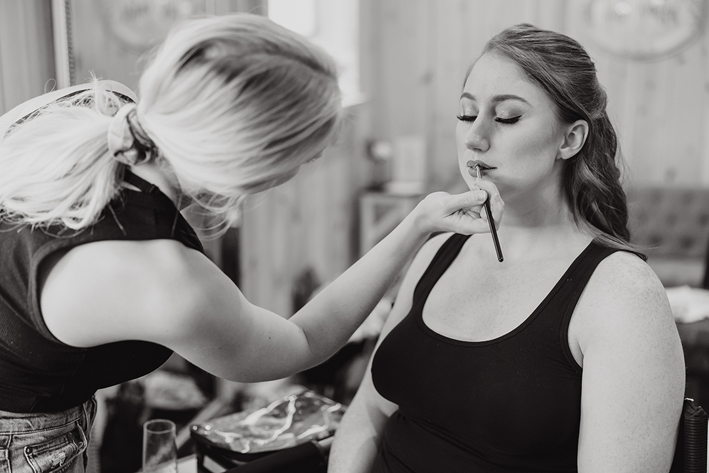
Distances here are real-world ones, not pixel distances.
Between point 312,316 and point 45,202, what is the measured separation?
435 millimetres

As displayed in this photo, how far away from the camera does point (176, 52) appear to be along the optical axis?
749mm

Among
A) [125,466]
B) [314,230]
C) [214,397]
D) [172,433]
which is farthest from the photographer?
[314,230]

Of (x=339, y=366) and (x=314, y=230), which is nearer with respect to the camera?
(x=339, y=366)

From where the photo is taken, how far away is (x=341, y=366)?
117 inches

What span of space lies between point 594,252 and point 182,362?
186 centimetres

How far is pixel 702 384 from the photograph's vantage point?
2758mm

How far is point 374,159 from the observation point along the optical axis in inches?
164

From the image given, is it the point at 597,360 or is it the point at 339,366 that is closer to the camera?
the point at 597,360

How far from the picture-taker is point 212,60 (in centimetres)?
74

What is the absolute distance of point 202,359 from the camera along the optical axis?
84 centimetres

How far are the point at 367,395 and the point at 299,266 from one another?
2.10 m

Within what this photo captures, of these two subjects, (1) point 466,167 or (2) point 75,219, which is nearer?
(2) point 75,219

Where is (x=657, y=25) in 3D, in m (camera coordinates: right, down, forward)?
(1.78, -1.24, 3.85)

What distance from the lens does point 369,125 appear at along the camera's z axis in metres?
4.37

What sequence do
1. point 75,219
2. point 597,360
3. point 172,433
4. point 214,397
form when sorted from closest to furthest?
point 75,219 < point 597,360 < point 172,433 < point 214,397

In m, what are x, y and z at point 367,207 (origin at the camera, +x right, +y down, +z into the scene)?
(0.08, -0.18, 4.08)

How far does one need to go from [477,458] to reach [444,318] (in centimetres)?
27

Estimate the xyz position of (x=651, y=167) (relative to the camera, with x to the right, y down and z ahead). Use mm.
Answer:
(1818, -424, 4008)

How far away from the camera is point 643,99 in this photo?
3.96 m

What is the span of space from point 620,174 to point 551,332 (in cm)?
46

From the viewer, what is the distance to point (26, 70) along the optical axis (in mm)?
1674

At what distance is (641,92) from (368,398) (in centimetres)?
332
